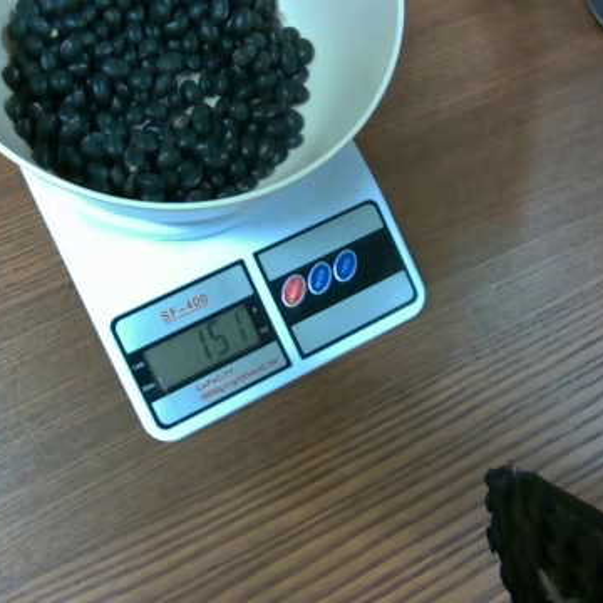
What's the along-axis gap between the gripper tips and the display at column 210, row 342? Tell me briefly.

The display at column 210, row 342: 14.9 centimeters.

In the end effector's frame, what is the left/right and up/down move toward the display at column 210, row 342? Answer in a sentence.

It's 1.8 centimeters left and 5.6 centimeters down in the gripper's frame.

